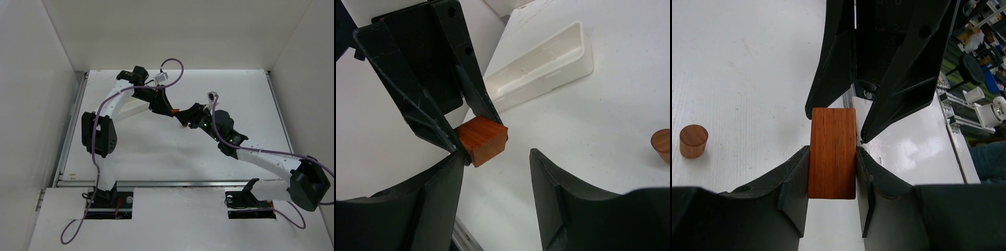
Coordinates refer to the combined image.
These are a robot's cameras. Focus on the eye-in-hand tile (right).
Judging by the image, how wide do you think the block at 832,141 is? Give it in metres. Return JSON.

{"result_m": 0.029}

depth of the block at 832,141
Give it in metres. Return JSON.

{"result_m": 0.131}

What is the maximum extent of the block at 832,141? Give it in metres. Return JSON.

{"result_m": 0.058}

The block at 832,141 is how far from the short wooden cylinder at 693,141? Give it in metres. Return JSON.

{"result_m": 0.205}

